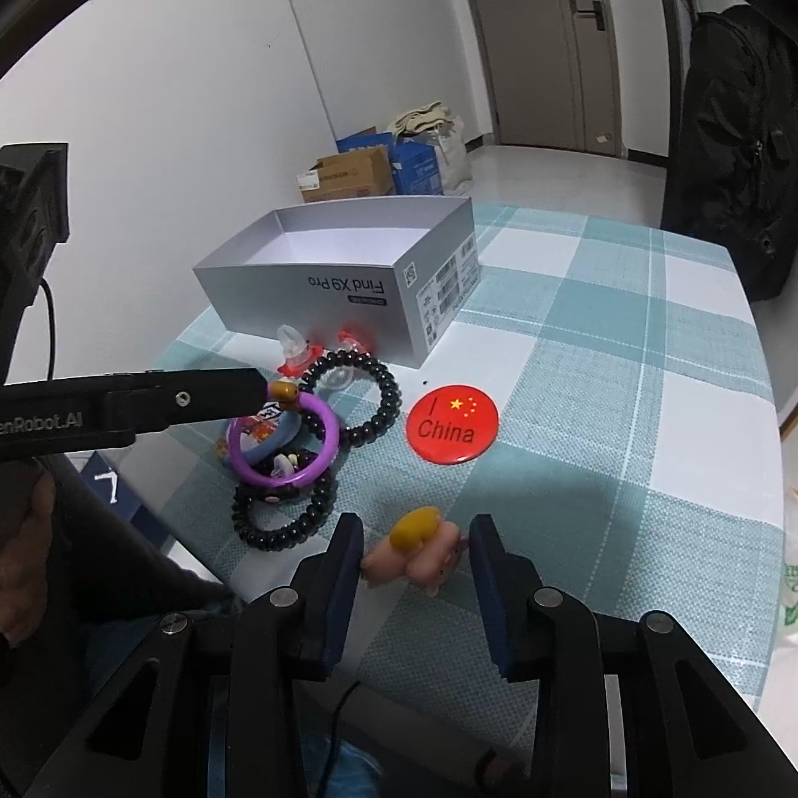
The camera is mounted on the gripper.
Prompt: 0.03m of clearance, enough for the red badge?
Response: no

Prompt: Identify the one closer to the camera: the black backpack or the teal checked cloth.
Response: That would be the teal checked cloth.

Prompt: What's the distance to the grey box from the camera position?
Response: Close to 0.159m.

